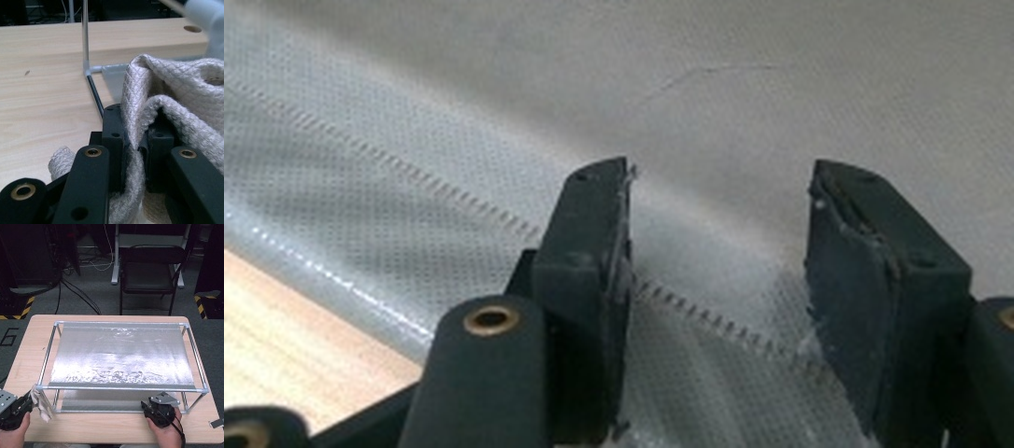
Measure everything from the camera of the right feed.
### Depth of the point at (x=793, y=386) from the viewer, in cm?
9.0 centimetres

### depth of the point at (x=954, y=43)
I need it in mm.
136 millimetres

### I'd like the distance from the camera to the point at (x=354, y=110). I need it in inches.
5.3 inches

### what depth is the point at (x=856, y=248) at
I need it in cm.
7.8 centimetres

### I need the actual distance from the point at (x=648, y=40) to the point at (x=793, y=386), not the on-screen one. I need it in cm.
8.4 centimetres

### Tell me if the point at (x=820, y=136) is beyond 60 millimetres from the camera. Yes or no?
yes

